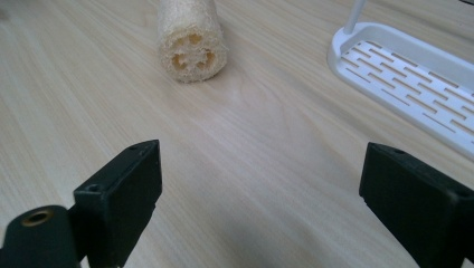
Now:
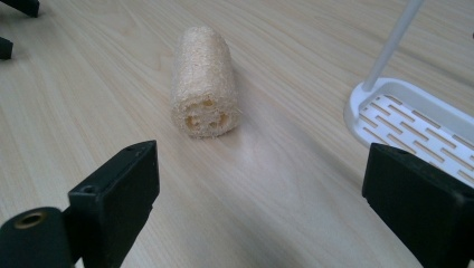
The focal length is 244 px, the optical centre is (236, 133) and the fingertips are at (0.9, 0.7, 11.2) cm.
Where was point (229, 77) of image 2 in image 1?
[214, 18]
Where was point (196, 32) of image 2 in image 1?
out of view
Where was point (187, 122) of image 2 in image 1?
[174, 61]
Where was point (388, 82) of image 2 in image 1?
[367, 26]
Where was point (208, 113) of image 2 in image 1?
[194, 51]
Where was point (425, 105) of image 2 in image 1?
[404, 44]
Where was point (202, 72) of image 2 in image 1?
[187, 9]
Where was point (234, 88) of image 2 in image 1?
[219, 27]
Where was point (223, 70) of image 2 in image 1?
[207, 10]
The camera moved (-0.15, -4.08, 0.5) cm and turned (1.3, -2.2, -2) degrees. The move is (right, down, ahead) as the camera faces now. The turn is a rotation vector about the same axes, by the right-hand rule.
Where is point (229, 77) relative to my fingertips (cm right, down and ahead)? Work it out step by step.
Same point in image 1: (214, 18)
Lens distortion: small
Without the rotation = (214, 18) rotated by (-1.3, 2.2, 2) degrees = (227, 24)
Parallax in y = 24 − 77 = -53 px
Pixels from centre = 24 − 133 = -109 px
Depth = (focal length × move down − pixels from centre × move ahead) / parallax = (244 × (-4.08) − (-109) × 0.5) / (-53) = (-995.52 − (-54.5)) / (-53) = -941.02 / (-53) = 17.8 cm
Right of the camera = (x − centre x) × depth / focal length = (229 − 236) × 17.8 / 244 = -0.5 cm
Down from the camera = (y − centre y) × depth / focal length = (77 − 133) × 17.8 / 244 = -4.1 cm
From the fingertips = (right, down, depth) − fingertips = (-0.5, -4.1, 17.8) − (0.9, 0.7, 11.2) = (-1.4, -4.8, 6.6) cm
If I closed now, would that point be between the fingertips? no
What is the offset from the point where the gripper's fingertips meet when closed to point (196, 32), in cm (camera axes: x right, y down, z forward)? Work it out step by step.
Same point in image 1: out of view, so can't triangulate
Depth by eye ≈ 19.2 cm
Right of the camera = (x − centre x) × depth / focal length = (196 − 236) × 19.2 / 244 = -3.1 cm
Down from the camera = (y − centre y) × depth / focal length = (32 − 133) × 19.2 / 244 = -7.9 cm
From the fingertips = (right, down, depth) − fingertips = (-3.1, -7.9, 19.2) − (0.9, 0.7, 11.2) = (-4.0, -8.6, 8.0) cm
If I closed now, would that point be between the fingertips? no
